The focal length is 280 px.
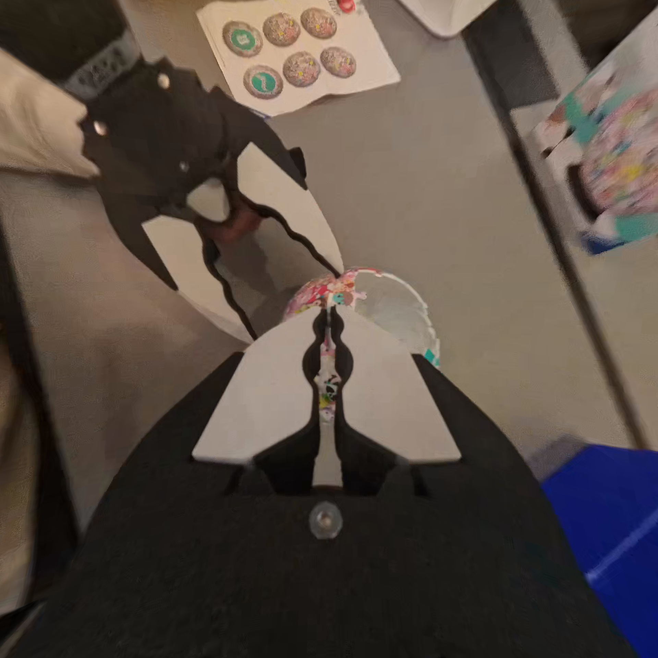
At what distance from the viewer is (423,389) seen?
81mm

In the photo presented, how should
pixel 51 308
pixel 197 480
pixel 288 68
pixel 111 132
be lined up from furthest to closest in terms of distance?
1. pixel 288 68
2. pixel 51 308
3. pixel 111 132
4. pixel 197 480

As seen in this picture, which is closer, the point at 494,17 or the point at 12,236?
the point at 12,236

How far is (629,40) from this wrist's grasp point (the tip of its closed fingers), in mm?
423

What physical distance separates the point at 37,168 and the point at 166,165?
0.740ft

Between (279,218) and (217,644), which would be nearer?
(217,644)

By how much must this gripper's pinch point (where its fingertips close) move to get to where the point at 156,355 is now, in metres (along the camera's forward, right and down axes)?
(0.124, -0.167, 0.035)

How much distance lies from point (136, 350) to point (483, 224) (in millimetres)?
418

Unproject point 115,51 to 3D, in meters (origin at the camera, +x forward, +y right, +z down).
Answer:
(0.120, -0.093, -0.120)

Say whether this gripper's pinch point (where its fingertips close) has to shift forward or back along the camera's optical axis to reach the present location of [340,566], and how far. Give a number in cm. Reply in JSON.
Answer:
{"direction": "back", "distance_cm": 10.0}

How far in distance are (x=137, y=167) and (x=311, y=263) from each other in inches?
7.03

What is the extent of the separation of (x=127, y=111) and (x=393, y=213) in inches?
10.34

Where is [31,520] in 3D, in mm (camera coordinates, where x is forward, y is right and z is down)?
(295, -319, 205)

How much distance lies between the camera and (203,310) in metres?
0.17

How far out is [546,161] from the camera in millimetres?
376

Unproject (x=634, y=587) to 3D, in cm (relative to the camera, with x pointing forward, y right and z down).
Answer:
(32.0, 35.4, 29.9)

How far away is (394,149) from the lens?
342 millimetres

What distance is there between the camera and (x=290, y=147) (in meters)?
0.32

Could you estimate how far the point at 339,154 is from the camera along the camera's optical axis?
329 millimetres

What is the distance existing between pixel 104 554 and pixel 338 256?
165mm

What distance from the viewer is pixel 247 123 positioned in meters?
0.16

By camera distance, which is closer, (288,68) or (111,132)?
(111,132)

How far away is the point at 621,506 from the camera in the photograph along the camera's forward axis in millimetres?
239

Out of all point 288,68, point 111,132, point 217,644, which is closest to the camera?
point 217,644

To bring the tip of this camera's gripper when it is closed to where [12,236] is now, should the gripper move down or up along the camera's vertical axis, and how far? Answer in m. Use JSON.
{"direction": "up", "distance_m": 0.078}

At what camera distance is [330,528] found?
0.169 ft

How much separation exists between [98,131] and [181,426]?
171 mm
